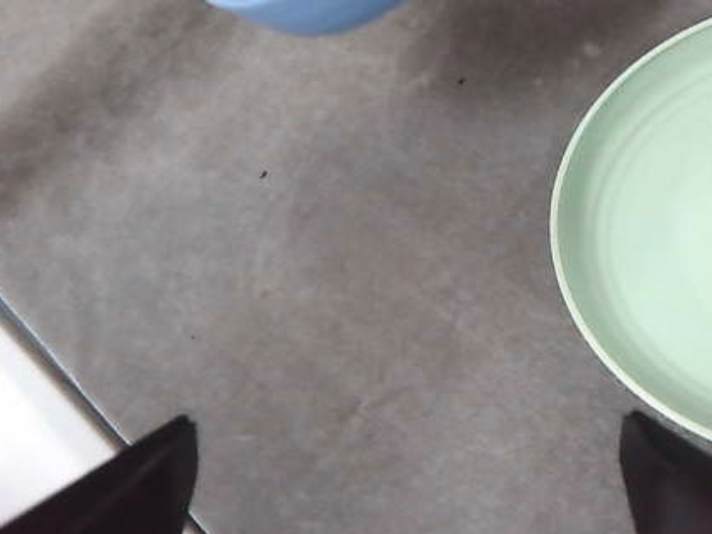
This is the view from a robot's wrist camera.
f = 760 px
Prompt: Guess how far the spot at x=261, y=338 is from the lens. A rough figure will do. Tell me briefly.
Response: About 39 cm.

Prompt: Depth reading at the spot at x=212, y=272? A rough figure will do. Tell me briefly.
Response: Estimated at 42 cm.

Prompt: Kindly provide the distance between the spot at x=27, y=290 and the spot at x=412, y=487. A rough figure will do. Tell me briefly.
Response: Roughly 27 cm in a straight line.

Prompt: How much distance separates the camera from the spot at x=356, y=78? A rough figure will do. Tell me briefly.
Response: Depth: 43 cm.

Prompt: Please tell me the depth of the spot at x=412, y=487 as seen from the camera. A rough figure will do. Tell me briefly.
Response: 33 cm, roughly.

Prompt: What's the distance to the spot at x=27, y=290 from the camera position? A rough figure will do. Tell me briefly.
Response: 47 cm or so.

